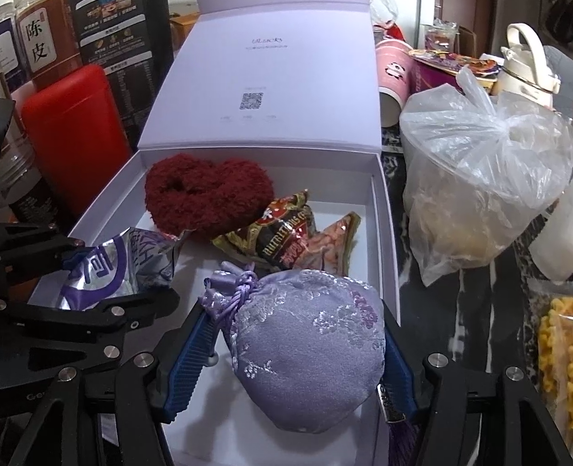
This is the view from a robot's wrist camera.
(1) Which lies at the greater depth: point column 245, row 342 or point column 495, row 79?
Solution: Point column 495, row 79.
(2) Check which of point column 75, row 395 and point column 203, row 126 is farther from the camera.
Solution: Point column 203, row 126.
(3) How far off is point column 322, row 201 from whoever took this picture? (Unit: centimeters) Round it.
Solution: 25 centimetres.
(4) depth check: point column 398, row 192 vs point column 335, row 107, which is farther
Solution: Point column 398, row 192.
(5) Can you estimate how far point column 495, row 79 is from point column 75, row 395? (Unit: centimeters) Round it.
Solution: 45 centimetres.
